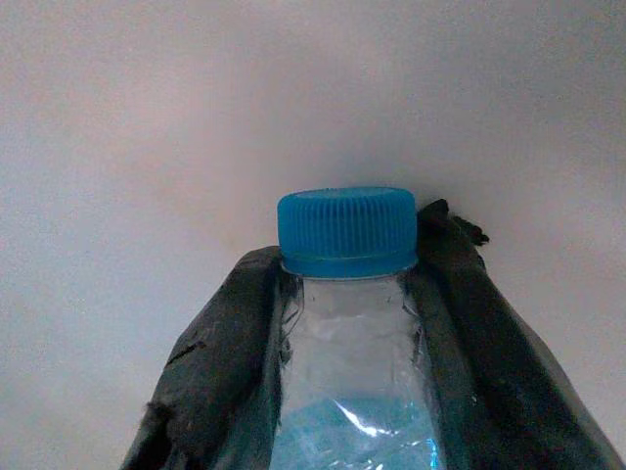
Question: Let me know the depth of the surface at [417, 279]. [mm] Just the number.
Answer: 77

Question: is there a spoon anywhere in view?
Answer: no, there isn't

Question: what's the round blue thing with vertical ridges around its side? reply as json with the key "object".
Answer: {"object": "bottle cap"}

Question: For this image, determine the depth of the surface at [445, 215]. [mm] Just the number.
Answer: 89

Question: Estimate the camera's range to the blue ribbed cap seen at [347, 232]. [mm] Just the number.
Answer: 75

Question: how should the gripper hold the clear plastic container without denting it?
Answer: squeeze gently and keep it upright

